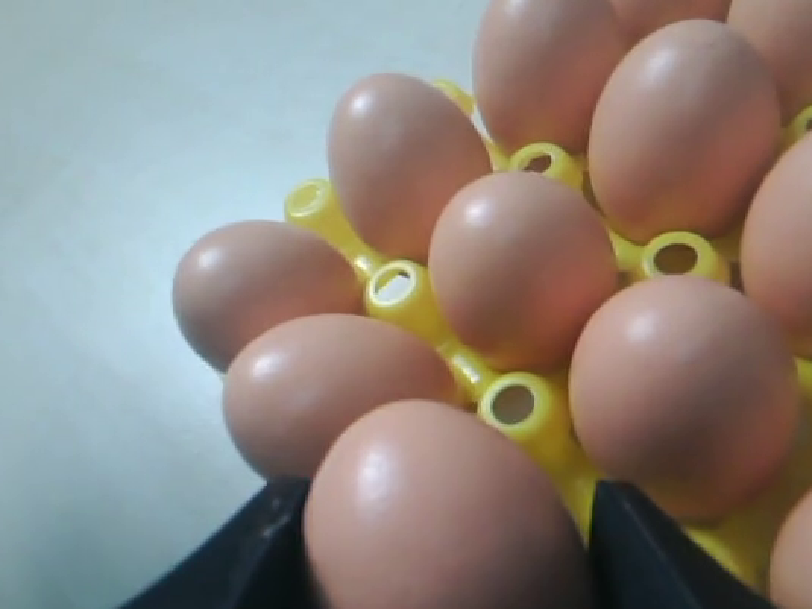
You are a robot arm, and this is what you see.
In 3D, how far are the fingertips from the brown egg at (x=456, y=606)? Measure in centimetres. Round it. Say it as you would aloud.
Three centimetres.
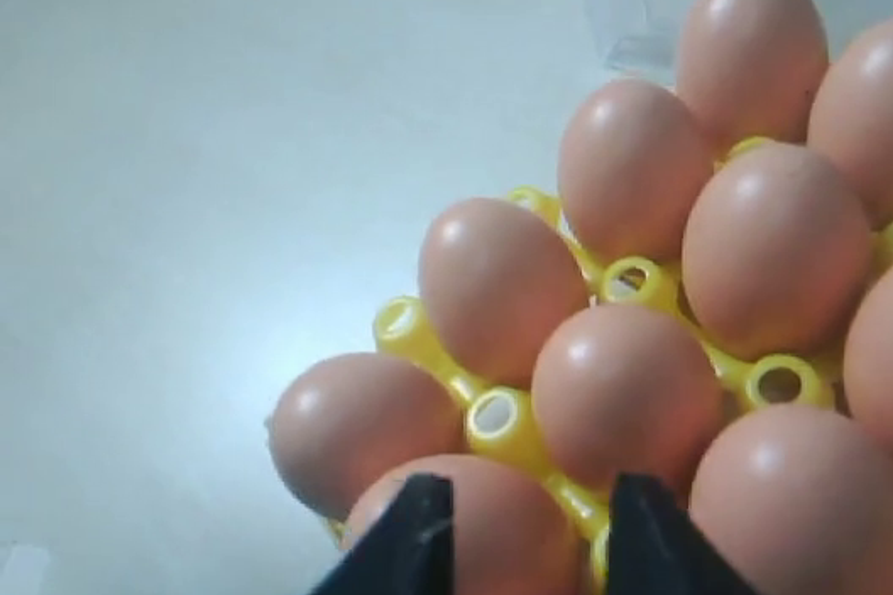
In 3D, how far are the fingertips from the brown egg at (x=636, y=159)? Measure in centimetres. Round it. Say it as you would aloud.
Twelve centimetres.
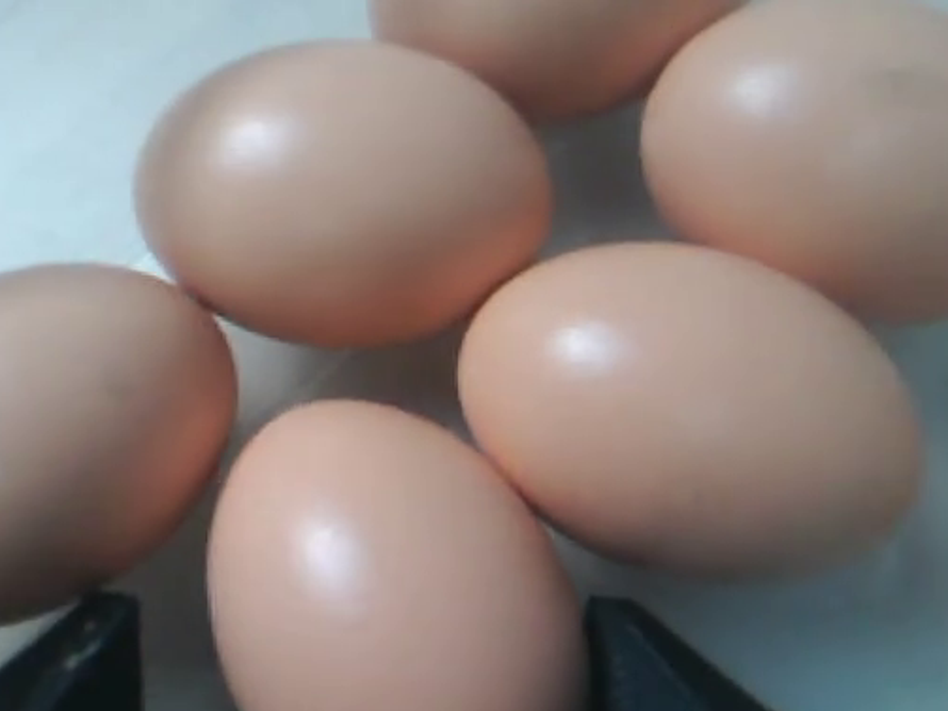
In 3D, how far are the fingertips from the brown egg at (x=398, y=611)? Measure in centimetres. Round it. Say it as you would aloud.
Two centimetres.
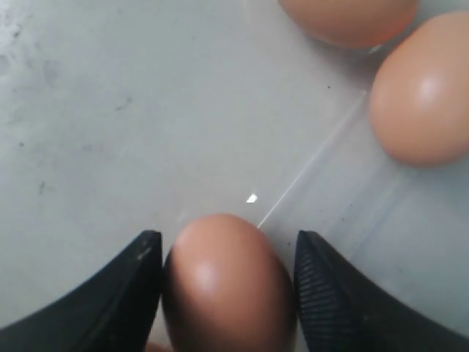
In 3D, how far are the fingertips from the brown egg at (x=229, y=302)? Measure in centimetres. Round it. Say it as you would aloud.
Two centimetres.
